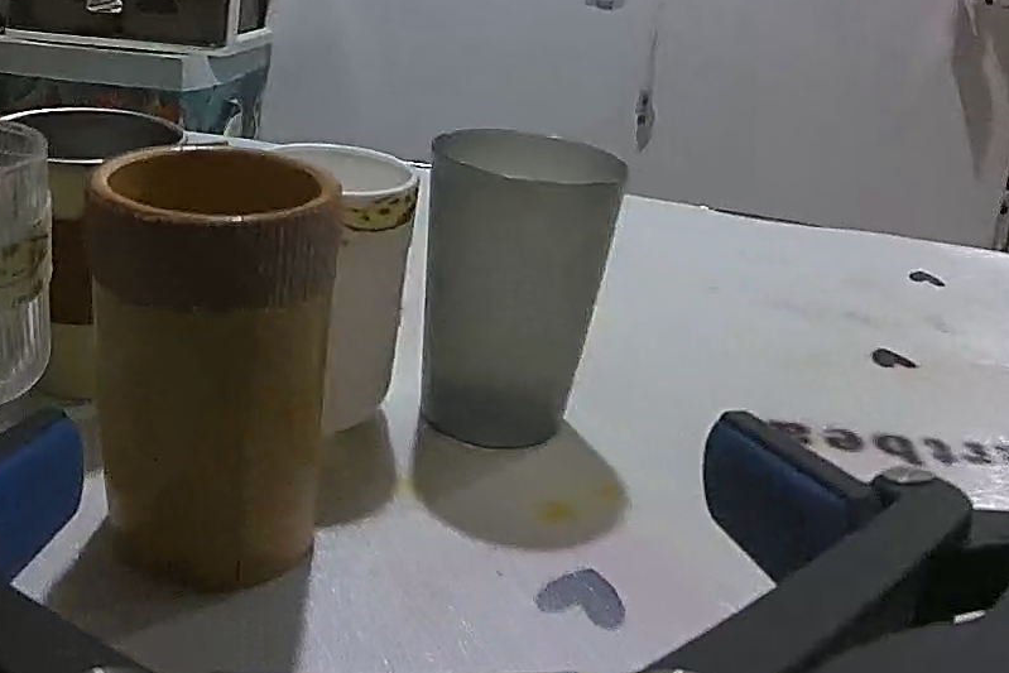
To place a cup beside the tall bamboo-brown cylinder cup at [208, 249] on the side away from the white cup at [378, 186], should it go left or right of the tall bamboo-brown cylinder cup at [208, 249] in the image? left
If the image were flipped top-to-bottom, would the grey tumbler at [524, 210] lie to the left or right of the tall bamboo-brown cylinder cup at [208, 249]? right
